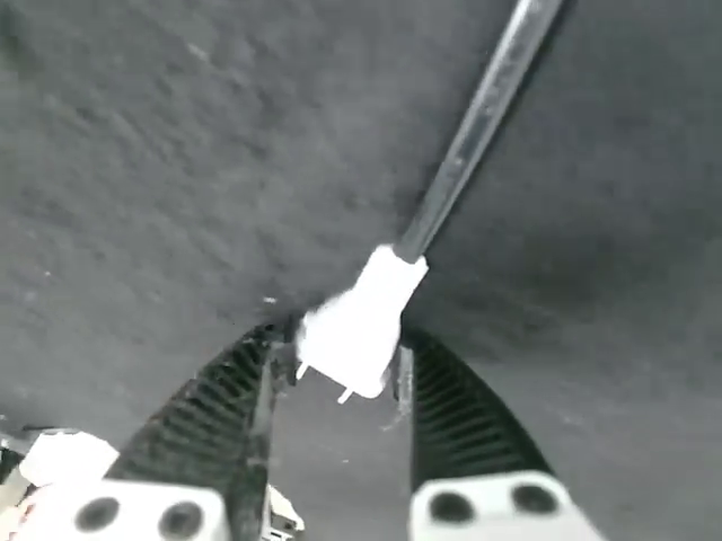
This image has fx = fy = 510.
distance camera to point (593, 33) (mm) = 61
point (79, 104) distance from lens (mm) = 90
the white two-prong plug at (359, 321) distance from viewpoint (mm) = 109
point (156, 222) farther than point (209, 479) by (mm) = 28
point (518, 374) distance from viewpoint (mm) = 117
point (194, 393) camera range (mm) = 100
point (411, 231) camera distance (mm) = 92
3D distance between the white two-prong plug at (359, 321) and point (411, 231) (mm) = 27
